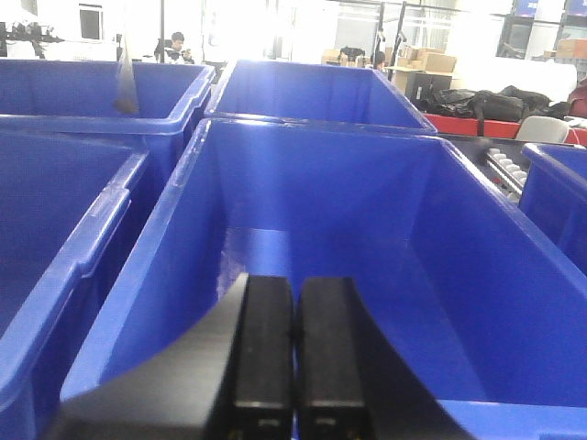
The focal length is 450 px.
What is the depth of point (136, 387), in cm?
6.8
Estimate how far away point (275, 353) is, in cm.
8.9
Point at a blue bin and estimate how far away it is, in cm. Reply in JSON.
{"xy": [261, 91], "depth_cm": 101.9}
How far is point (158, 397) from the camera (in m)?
0.07
